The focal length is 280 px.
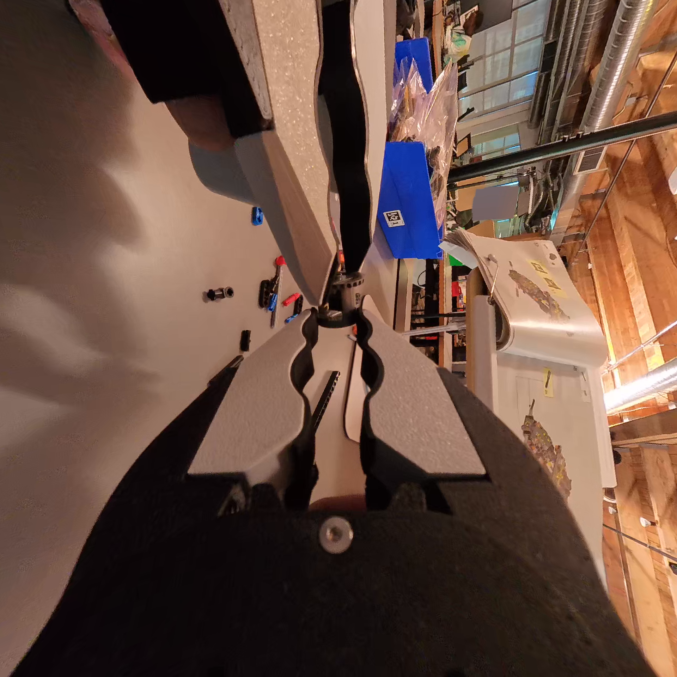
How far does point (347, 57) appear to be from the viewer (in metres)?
0.096

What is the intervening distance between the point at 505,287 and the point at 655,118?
39.46 inches

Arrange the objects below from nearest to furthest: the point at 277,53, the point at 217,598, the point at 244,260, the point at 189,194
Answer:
the point at 217,598 → the point at 277,53 → the point at 189,194 → the point at 244,260

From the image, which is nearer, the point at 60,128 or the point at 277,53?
the point at 277,53

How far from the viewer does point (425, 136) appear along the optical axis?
43.6cm

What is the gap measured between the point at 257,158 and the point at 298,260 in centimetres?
3.3

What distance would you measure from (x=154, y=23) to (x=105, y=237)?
0.094m

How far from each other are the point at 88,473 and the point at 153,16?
0.529 ft

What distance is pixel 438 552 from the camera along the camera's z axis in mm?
47

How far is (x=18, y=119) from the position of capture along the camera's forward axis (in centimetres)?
10.7

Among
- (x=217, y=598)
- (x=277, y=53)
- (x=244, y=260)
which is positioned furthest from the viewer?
(x=244, y=260)

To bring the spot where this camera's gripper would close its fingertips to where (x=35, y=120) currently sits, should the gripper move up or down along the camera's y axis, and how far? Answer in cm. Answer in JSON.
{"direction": "up", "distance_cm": 7.1}

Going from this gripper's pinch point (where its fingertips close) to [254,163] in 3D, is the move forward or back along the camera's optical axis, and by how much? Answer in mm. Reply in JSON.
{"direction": "back", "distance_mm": 71}

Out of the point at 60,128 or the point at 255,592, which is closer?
the point at 255,592

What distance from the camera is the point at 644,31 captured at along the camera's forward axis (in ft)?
10.837

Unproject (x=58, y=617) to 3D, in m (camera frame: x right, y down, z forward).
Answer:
(-0.043, 0.043, 0.043)

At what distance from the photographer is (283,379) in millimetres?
88

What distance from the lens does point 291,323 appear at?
0.117m

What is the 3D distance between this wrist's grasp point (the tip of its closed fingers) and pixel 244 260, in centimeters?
10.4

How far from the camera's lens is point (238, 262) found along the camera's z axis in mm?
209

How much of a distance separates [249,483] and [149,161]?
0.571 ft

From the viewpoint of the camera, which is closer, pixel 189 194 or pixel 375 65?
pixel 375 65

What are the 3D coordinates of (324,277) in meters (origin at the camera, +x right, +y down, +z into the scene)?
(-0.006, -0.024, 0.112)

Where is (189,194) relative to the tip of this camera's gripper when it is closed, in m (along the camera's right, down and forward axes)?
(-0.091, -0.073, 0.020)

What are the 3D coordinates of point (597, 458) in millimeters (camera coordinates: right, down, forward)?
(362, 168, 396)

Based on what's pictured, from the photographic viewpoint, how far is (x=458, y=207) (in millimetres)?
2444

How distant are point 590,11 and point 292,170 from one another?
7322 millimetres
